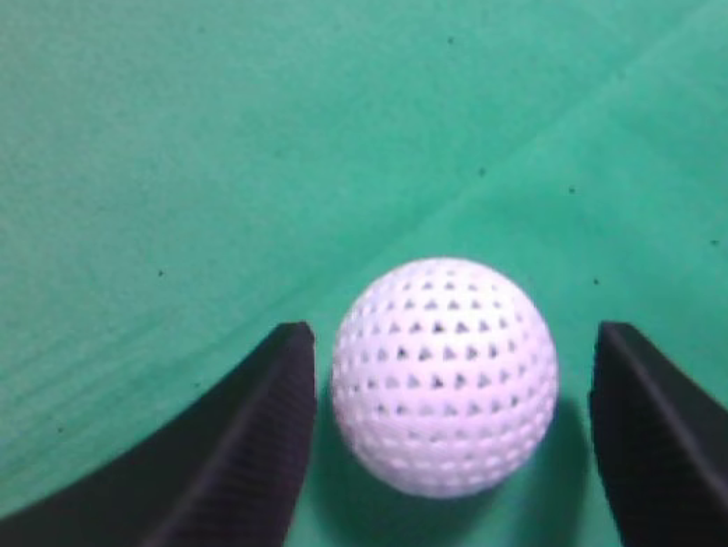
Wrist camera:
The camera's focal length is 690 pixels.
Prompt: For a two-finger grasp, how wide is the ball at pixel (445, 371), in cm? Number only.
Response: 3.7

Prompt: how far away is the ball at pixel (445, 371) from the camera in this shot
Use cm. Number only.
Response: 10.4

